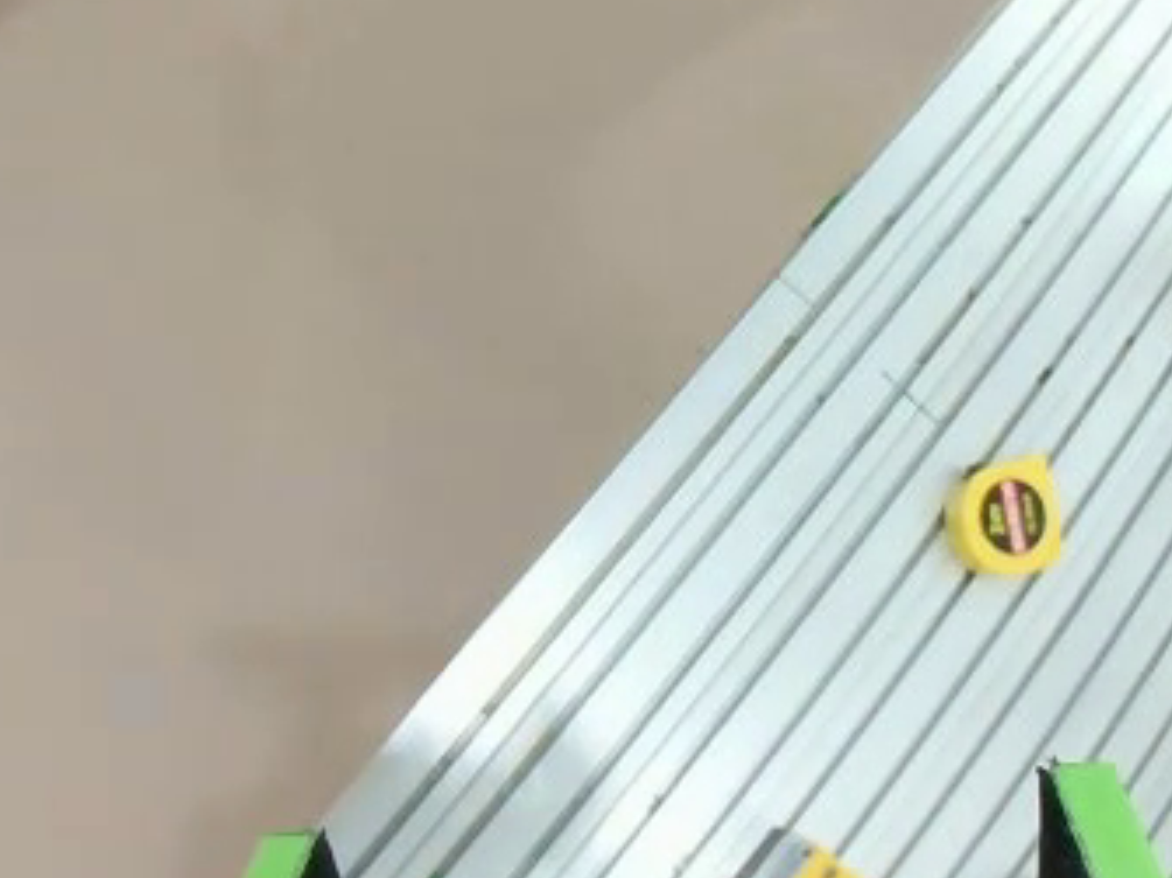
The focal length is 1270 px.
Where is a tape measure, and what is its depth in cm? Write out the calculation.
Pixel: (1005, 512)
Endpoints: (1002, 459), (1002, 575)
Apparent size = 575 - 459 = 116 px
Physical size ≈ 5.9 cm
Depth = focal length × physical size / apparent size = 1270 × 5.9 / 116 = 64.6 cm
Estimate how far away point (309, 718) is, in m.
0.427
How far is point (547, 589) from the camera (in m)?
0.598
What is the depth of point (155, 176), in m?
0.433
